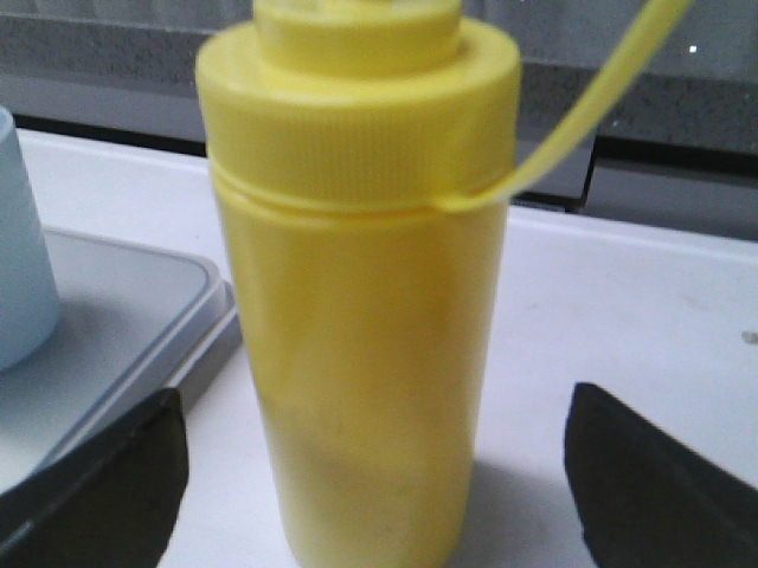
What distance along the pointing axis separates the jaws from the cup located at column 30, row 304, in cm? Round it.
~9cm
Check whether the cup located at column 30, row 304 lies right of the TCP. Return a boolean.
False
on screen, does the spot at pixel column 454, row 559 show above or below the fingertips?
Below
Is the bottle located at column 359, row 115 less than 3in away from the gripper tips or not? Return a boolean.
True
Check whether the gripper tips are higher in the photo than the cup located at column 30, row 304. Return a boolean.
False
